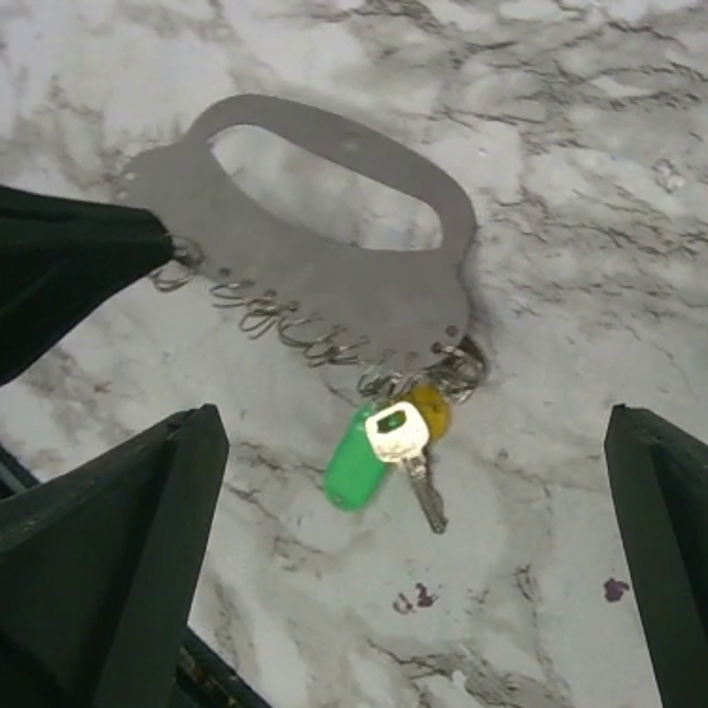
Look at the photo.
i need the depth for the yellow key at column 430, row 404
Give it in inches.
~11.3 in
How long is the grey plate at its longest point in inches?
~5.2 in
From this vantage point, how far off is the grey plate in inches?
~10.6 in
